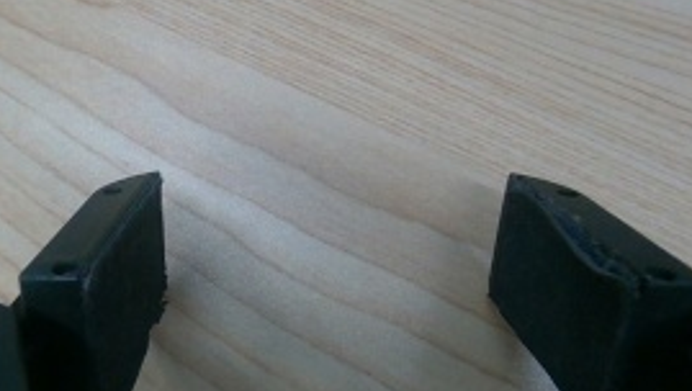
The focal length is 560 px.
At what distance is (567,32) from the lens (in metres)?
0.146

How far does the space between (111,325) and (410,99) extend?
8.7cm

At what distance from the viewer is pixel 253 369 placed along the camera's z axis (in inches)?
3.92

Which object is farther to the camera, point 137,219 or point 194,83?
point 194,83

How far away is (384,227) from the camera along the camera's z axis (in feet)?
0.379

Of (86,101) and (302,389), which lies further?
(86,101)

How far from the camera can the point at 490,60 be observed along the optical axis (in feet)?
0.458

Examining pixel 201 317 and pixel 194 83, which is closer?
pixel 201 317

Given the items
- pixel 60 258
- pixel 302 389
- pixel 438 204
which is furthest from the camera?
pixel 438 204

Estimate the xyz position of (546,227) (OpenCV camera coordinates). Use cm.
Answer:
(2.8, 0.4, 8.2)

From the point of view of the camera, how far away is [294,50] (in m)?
0.136

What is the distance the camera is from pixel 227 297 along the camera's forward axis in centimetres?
10.5

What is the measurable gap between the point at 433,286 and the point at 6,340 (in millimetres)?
76

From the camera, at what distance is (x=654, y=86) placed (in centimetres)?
14.0

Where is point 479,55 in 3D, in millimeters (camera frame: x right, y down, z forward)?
(32, -34, 140)

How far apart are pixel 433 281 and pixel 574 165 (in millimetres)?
43

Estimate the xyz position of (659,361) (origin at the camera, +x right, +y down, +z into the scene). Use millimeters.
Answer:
(36, 19, 70)

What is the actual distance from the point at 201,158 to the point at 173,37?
0.037 m

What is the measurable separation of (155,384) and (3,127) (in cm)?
7.0

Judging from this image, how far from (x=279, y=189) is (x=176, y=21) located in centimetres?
5.6

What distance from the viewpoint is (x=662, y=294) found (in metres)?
0.067

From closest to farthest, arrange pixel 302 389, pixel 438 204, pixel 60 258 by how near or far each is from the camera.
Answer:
pixel 60 258 → pixel 302 389 → pixel 438 204

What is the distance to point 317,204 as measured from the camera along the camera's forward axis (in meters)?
0.117
